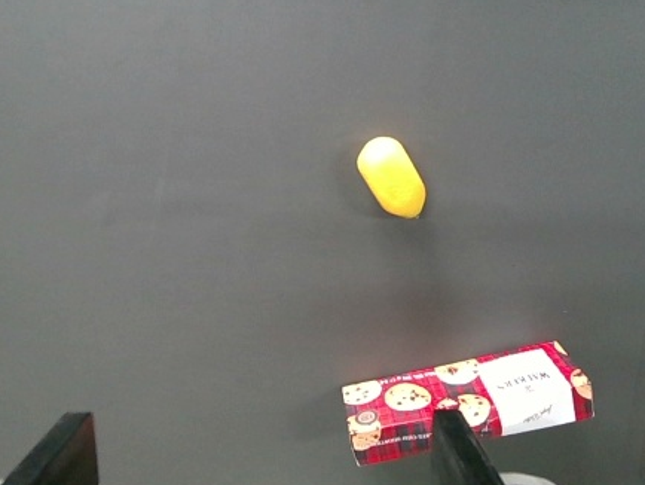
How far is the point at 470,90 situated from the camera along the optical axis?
56.3 centimetres

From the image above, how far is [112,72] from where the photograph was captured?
0.547 metres

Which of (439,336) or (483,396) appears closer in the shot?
(483,396)

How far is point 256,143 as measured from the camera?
56.9 cm

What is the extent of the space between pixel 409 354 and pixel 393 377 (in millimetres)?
30

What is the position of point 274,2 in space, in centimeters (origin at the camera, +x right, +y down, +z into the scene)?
(-4.6, -22.7, 53.6)

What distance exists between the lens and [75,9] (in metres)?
0.532

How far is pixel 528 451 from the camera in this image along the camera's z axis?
2.160 ft

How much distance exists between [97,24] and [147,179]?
15.4cm

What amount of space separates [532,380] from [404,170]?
0.782 feet

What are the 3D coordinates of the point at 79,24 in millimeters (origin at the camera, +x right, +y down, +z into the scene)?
(-233, -208, 535)

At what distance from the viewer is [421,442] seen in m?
0.573

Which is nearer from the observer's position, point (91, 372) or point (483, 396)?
point (483, 396)

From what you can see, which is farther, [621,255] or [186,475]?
[186,475]

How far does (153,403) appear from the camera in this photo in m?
0.633

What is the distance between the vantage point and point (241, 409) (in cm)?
63.8

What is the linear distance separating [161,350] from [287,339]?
13.7 centimetres

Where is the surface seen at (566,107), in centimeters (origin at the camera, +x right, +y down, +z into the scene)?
(23.9, -13.2, 56.9)

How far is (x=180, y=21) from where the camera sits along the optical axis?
537 millimetres

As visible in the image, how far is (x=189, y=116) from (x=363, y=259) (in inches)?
8.96

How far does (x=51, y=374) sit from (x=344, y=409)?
1.058 feet
